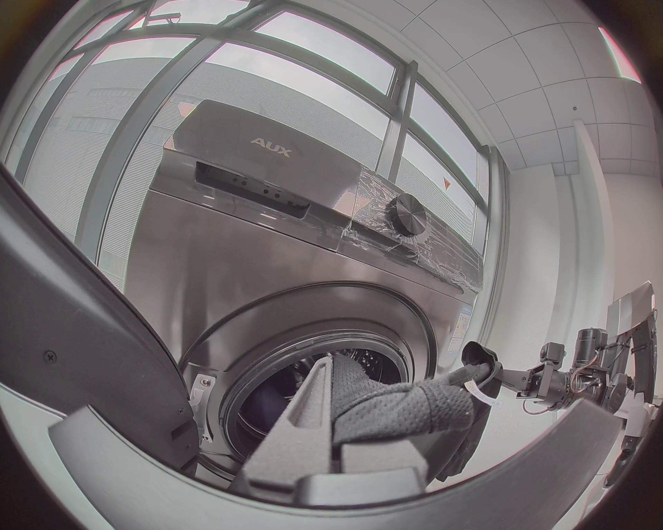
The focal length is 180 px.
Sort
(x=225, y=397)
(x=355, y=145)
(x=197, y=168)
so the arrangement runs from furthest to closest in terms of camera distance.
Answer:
(x=355, y=145), (x=225, y=397), (x=197, y=168)

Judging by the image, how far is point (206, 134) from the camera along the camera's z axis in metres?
0.129

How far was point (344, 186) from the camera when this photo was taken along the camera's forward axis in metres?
0.190

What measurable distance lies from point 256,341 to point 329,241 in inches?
5.47

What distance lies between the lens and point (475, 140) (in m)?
1.695

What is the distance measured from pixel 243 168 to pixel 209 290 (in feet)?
0.397

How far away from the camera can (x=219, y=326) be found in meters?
0.165

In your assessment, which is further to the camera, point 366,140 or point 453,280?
point 366,140

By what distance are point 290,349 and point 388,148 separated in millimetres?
1323

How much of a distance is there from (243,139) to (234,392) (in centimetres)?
27.9

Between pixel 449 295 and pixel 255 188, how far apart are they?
34.1 cm

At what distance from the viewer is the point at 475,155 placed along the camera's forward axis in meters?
1.743

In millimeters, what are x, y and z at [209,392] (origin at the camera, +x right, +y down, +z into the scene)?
(-147, 153, 161)

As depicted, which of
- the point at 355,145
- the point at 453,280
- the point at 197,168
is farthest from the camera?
the point at 355,145

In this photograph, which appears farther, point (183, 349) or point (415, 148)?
point (415, 148)

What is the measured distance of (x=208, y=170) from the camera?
0.140 m

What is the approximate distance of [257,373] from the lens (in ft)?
0.586

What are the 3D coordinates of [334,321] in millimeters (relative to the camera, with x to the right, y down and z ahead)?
(4, 71, 219)

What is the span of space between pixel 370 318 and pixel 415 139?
160.7 centimetres

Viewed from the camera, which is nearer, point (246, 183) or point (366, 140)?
point (246, 183)

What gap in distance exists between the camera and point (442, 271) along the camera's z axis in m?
0.267

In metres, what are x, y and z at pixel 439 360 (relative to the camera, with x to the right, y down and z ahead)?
(0.221, 0.197, 0.306)

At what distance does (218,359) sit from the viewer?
0.551 feet
